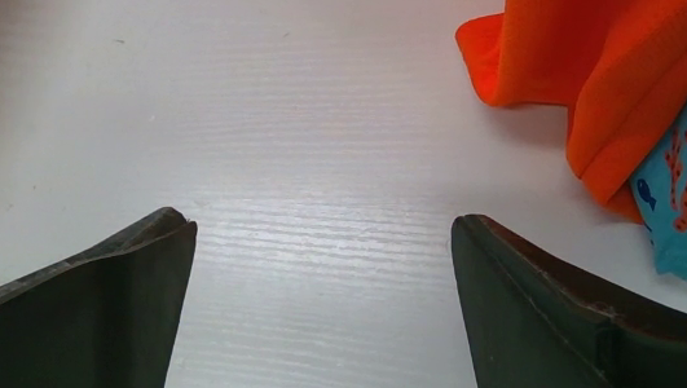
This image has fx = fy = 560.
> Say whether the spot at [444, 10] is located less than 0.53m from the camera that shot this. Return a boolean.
True
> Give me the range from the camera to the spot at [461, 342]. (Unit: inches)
10.7in, roughly.
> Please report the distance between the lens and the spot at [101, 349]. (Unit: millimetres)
91mm or so.
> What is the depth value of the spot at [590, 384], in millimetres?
It's 74mm away.
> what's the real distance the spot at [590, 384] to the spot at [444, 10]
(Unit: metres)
I'd say 0.272m.
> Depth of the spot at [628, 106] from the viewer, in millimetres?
Roughly 202mm from the viewpoint.
